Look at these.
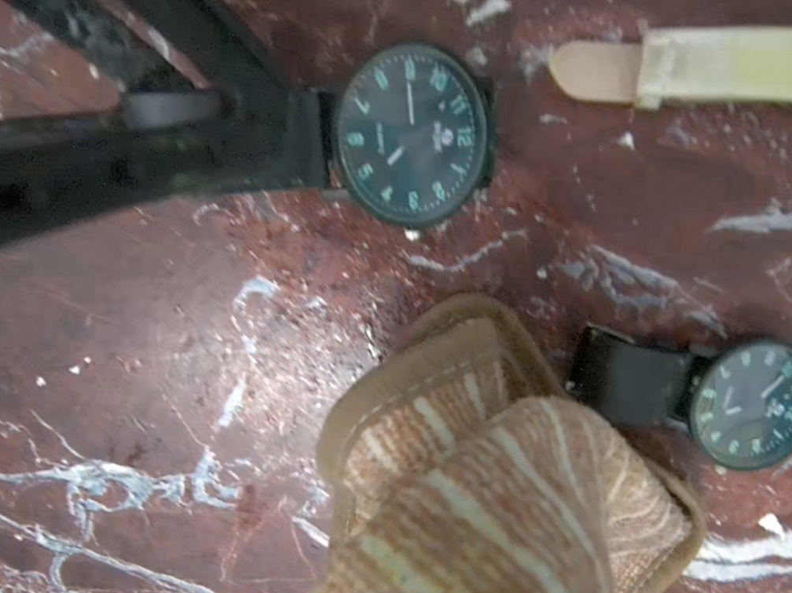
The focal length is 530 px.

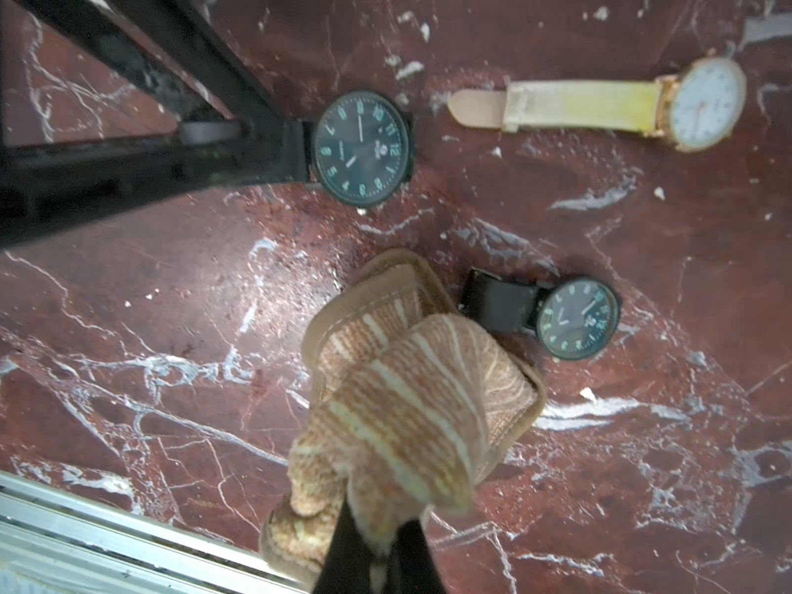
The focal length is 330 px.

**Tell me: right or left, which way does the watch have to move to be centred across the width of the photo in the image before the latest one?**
Left

